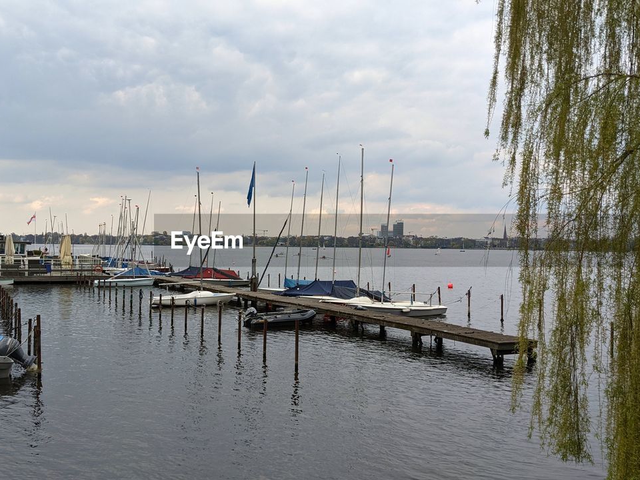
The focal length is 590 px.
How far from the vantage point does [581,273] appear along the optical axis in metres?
9.48

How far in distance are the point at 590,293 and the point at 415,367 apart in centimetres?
2164

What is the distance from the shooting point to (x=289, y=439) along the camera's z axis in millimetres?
18912

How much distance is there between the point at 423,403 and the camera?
23.4 m

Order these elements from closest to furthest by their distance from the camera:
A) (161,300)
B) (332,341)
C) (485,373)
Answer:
(485,373) < (332,341) < (161,300)

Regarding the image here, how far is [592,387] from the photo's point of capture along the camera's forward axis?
2595 cm

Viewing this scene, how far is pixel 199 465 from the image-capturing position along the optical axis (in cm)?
1661

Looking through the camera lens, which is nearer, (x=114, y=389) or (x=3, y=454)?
(x=3, y=454)

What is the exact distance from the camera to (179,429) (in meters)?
19.4

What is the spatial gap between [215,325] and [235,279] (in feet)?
76.3

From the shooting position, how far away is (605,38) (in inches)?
377

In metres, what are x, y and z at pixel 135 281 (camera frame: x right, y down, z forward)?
(-22.25, 5.02, 70.15)

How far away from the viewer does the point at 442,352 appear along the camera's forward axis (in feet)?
111

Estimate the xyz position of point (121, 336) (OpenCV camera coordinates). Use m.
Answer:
(-12.85, 6.24, 37.75)

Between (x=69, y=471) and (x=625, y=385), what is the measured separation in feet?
45.3

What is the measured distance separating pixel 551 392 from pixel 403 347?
86.0 feet

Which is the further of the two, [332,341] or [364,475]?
[332,341]

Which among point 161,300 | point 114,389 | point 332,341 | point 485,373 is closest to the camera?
point 114,389

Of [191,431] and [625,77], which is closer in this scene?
[625,77]

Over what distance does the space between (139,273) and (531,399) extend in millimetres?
58862

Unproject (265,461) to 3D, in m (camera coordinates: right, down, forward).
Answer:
(-1.60, 6.38, 17.09)

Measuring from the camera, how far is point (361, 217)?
49507 mm

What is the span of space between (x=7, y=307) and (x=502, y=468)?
36.2 meters
